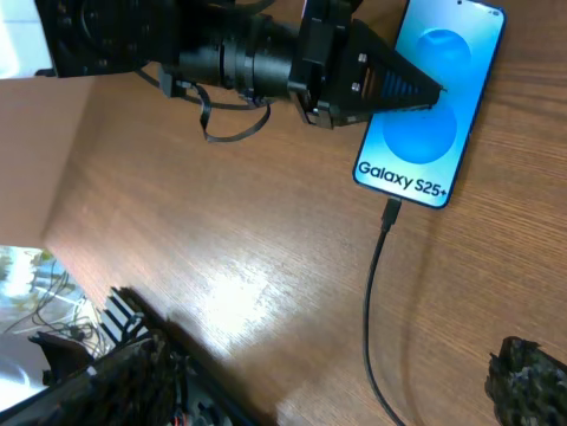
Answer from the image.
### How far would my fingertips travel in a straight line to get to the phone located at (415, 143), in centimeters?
23.3 centimeters in a straight line.

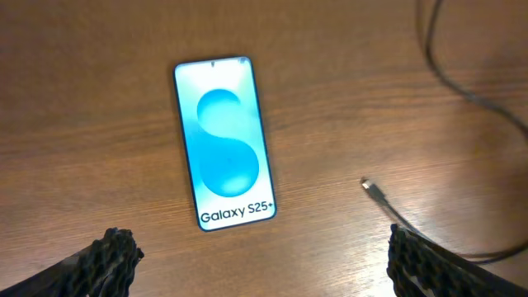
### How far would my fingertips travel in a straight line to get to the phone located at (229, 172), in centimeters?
16.1 centimeters in a straight line.

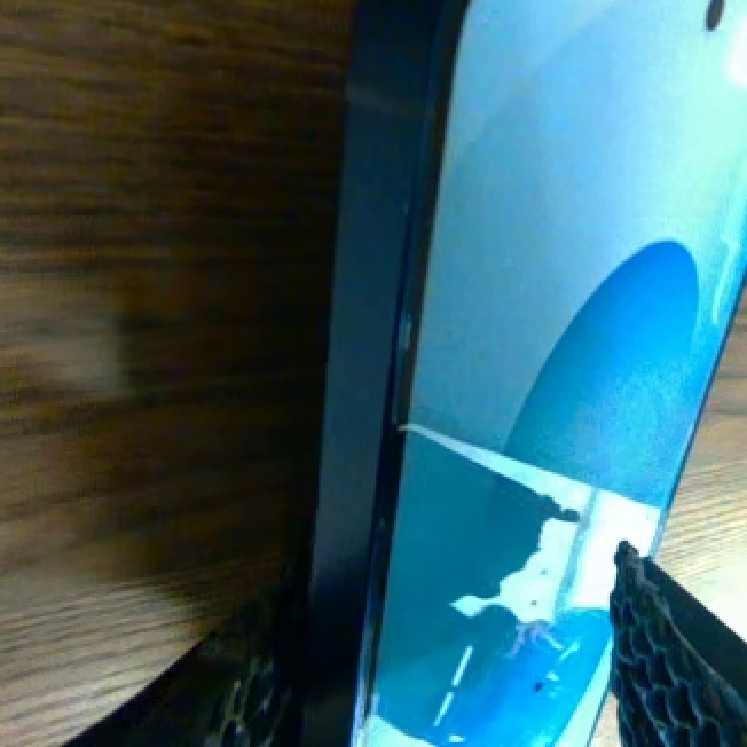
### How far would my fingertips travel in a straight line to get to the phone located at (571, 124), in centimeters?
6.1 centimeters in a straight line.

